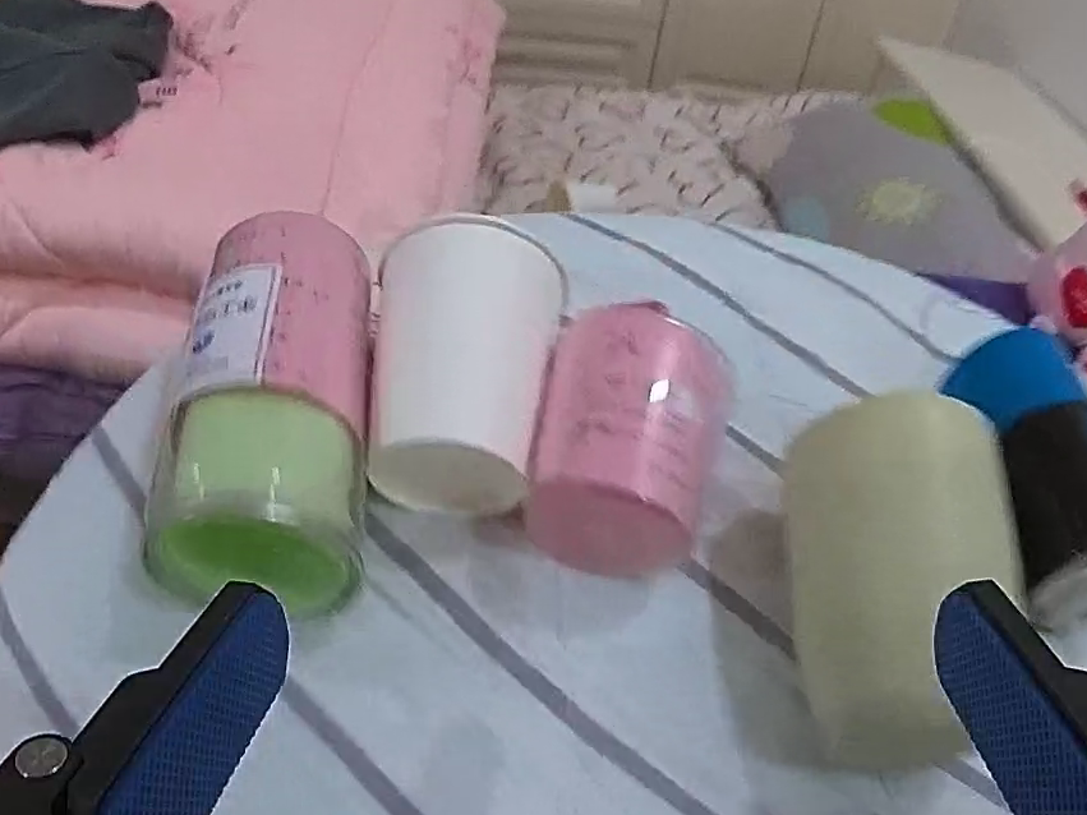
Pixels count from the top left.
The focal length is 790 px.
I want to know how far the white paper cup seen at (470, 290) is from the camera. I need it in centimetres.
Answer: 26.6 cm
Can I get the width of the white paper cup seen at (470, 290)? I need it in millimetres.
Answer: 57 mm
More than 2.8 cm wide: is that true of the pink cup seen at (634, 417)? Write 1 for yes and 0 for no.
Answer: 1
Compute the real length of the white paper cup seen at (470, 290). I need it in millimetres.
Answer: 105 mm
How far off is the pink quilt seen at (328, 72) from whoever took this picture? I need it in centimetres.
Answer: 90.6 cm
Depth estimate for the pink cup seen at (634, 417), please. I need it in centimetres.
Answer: 24.4 cm
